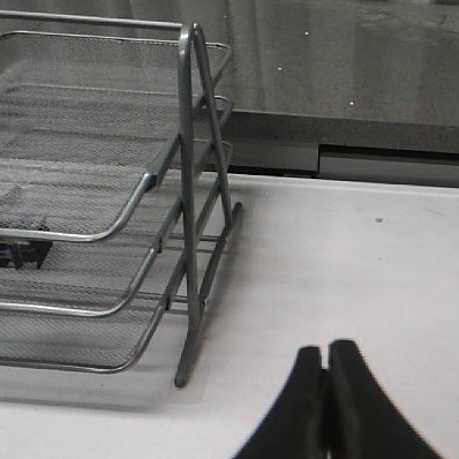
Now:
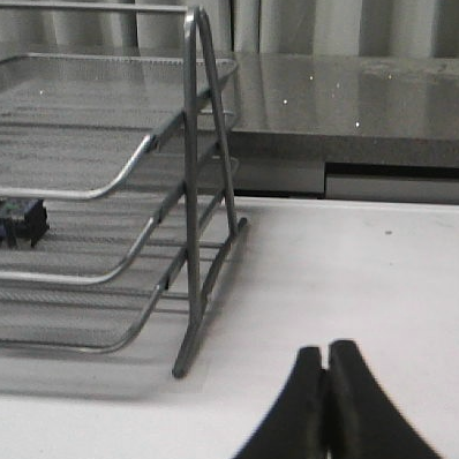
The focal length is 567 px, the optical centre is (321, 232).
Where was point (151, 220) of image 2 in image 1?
[151, 251]
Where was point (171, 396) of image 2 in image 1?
[174, 406]
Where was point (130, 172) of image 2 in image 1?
[130, 213]
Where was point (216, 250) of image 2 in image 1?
[212, 244]
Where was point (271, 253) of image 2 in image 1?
[265, 243]
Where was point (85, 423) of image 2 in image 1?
[97, 435]
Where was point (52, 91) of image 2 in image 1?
[42, 77]
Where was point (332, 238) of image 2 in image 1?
[325, 225]
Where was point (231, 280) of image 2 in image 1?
[227, 275]
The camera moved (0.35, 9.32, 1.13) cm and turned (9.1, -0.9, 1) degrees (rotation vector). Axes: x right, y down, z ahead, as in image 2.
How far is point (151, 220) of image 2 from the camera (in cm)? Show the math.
In image 1: (151, 251)
Lens distortion: small
Corrected for the turn = (151, 251) rotated by (-9.1, 0.9, -1) degrees = (159, 345)
Parallax in y = 345 - 220 = 125 px
Pixels from centre = 345 - 232 = 113 px
Depth = (focal length · move down - pixels from centre · move ahead) / parallax = (567 · 9.32 - 113 · 1.13) / 125 = (5284.44 - 127.69) / 125 = 5156.75 / 125 = 41.3 cm
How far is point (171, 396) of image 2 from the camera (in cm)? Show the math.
In image 1: (174, 406)
Lens distortion: small
Corrected for the turn = (174, 406) rotated by (-9.1, 0.9, -1) degrees = (178, 512)
Parallax in y = 512 - 396 = 116 px
Pixels from centre = 512 - 232 = 280 px
Depth = (focal length · move down - pixels from centre · move ahead) / parallax = (567 · 9.32 - 280 · 1.13) / 116 = (5284.44 - 316.4) / 116 = 4968.04 / 116 = 42.8 cm
